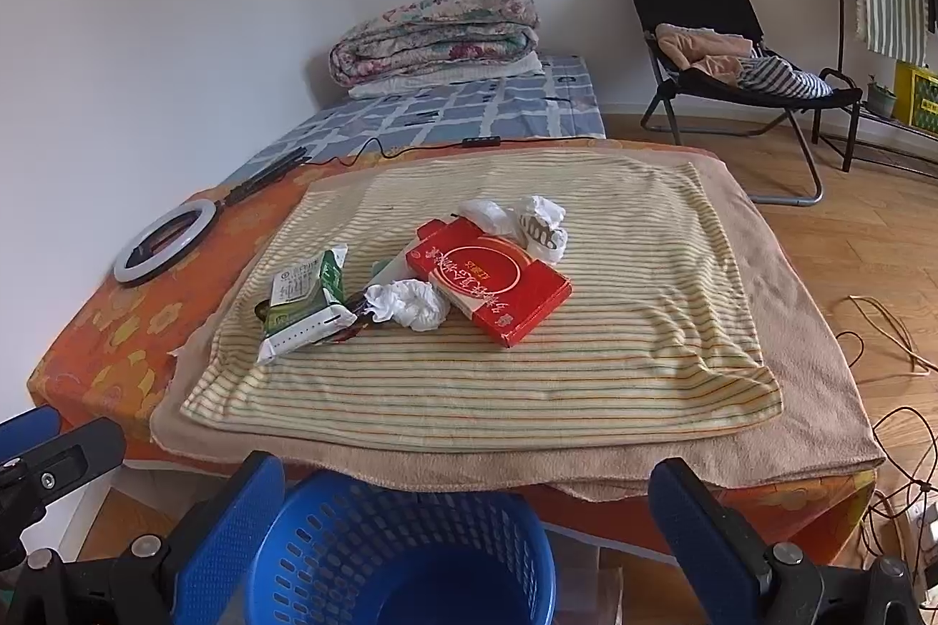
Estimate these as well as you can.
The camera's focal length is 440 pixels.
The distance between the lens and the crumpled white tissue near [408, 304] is 377 millimetres.
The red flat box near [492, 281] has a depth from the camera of 366 millimetres.
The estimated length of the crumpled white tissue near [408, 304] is 73 millimetres.
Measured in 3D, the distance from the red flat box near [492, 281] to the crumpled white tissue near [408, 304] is 75 millimetres.
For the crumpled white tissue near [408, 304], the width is 42 millimetres.
